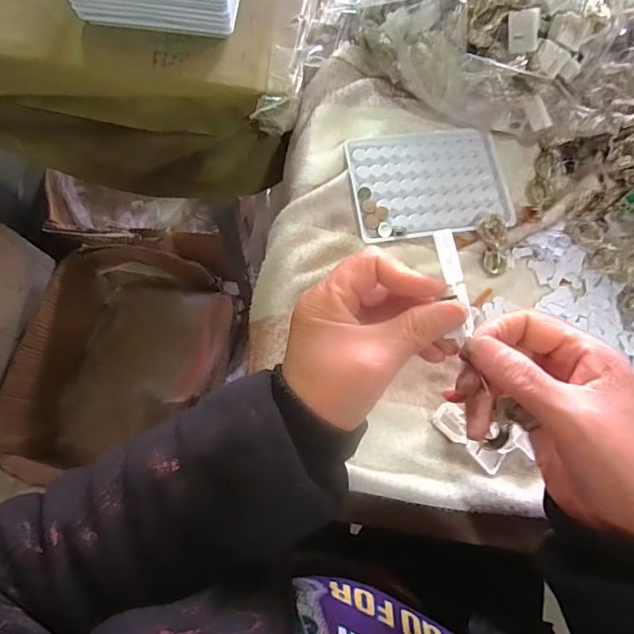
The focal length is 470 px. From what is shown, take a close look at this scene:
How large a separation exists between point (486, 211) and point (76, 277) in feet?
2.377

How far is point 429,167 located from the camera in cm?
39.3

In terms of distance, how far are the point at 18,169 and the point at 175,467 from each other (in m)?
1.023

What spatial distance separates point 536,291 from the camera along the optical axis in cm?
37.5

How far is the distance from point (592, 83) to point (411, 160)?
6.49 inches

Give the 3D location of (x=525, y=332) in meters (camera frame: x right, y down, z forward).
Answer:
(0.107, 0.007, 0.246)

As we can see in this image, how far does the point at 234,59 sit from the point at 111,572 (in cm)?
36.9

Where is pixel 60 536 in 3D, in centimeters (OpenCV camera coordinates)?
(-13.0, 11.1, 23.6)

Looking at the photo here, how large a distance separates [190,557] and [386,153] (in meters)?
0.325

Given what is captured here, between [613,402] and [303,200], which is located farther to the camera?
[303,200]

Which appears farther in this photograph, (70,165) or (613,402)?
(70,165)

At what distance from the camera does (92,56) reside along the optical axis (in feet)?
1.238

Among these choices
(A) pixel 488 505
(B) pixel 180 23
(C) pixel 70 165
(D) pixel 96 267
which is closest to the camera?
(A) pixel 488 505

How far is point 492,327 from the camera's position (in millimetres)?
248

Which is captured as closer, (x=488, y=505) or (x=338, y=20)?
(x=488, y=505)

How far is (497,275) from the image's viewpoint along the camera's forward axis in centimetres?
37.6

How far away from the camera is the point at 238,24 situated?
0.386 meters

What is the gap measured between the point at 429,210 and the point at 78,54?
321 millimetres

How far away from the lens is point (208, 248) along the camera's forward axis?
888 mm

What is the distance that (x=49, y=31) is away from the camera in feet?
1.238

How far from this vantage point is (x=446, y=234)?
24.4 cm

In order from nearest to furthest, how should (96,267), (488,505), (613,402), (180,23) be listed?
(613,402) → (488,505) → (180,23) → (96,267)

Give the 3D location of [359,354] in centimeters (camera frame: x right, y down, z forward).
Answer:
(2.0, 1.7, 22.7)
